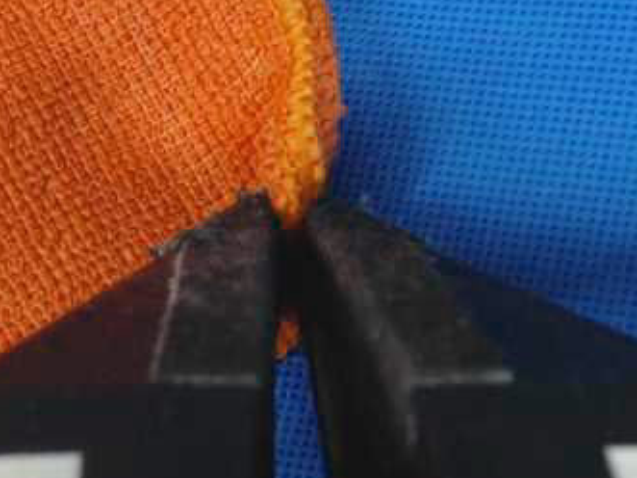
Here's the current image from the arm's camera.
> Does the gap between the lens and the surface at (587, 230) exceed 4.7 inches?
yes
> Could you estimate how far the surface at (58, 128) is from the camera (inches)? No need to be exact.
6 inches
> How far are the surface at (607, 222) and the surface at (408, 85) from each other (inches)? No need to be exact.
1 inch
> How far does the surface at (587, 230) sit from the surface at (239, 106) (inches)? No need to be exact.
2 inches
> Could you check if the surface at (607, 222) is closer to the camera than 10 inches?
yes
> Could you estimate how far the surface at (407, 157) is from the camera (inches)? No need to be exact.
6 inches
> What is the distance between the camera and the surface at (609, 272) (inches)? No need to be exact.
6 inches
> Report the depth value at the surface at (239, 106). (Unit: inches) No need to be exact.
7 inches
